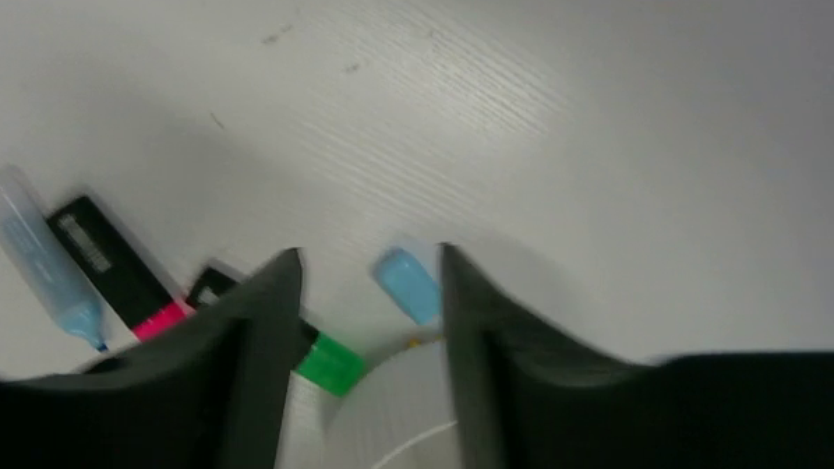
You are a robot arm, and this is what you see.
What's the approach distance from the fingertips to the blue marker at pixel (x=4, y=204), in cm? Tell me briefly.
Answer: Close to 9.4 centimeters.
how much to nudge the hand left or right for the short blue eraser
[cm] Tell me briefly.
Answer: Close to 1.0 centimeters right.
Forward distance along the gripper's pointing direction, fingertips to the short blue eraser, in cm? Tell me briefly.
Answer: 7.9 centimeters or so.
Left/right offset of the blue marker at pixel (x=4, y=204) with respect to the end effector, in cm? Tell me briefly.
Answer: That's 19.5 centimeters left.
